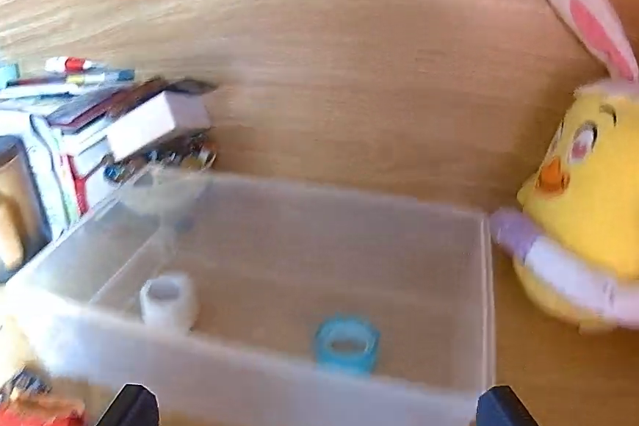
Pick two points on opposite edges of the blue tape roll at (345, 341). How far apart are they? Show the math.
Physical span ≈ 3.8 cm
Edges: (315, 336), (377, 349)
Span in pixels = sqrt((377 - 315)^2 + (349 - 336)^2) = 63 px
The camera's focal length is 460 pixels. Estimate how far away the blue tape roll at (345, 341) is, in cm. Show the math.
Depth = focal length * physical span / span in pixels = 460 * 3.8 / 63 = 27.7 cm
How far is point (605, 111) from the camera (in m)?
0.233
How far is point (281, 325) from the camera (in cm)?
30.8
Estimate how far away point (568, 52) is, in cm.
29.9
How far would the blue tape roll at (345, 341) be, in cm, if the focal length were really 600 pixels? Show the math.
Depth = focal length * physical span / span in pixels = 600 * 3.8 / 63 = 36.2 cm
